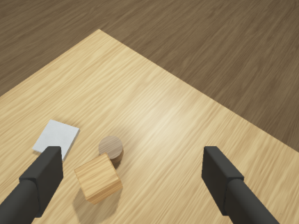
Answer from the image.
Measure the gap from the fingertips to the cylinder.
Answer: Approx. 13.3 centimetres.
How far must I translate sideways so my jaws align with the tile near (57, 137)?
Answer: Left: 10.4 centimetres.
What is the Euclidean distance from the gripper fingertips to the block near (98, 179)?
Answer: Approx. 9.8 centimetres.
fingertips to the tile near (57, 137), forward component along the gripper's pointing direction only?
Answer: Approx. 14.6 centimetres.
